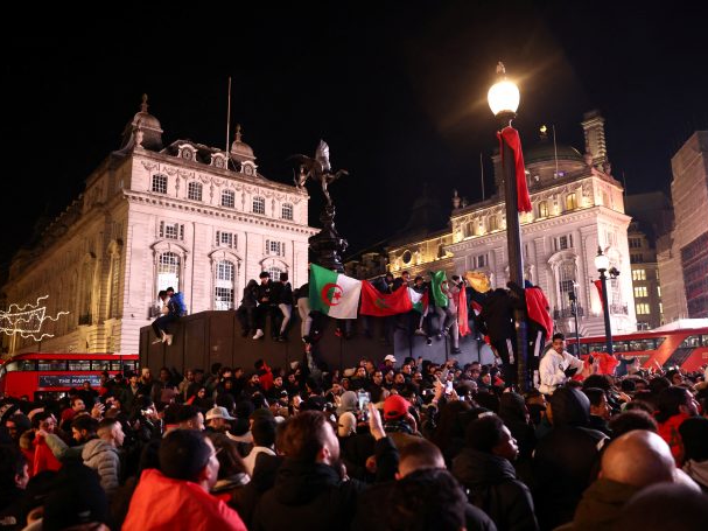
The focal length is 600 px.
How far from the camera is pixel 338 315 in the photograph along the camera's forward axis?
16710 millimetres

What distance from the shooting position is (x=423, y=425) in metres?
7.40

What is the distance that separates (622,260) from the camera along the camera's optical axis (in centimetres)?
6128

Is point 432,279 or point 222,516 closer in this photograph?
point 222,516

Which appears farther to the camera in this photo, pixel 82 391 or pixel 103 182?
pixel 103 182

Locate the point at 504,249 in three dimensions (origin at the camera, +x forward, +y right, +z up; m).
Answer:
(67.98, 17.07, 1.85)

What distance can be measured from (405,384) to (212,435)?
249 inches

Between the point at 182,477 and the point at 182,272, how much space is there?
54.6m

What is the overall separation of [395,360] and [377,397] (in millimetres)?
8992

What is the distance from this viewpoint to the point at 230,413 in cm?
794

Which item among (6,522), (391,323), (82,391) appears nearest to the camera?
(6,522)

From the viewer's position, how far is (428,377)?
50.0ft

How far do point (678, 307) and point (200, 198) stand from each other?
58510mm

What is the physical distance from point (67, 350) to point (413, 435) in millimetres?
66809

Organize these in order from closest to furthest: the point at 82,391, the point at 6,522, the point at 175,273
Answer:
the point at 6,522 → the point at 82,391 → the point at 175,273

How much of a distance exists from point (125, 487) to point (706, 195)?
227 ft

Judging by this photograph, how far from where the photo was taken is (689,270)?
67.2 m

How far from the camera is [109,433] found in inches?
231

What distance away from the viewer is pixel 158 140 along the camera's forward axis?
60.7 meters

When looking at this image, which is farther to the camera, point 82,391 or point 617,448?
point 82,391

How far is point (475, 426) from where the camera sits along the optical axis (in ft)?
13.4

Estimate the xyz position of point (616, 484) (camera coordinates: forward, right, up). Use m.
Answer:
(2.76, 1.21, -1.01)

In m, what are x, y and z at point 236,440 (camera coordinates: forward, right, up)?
(6.01, -1.17, -1.74)
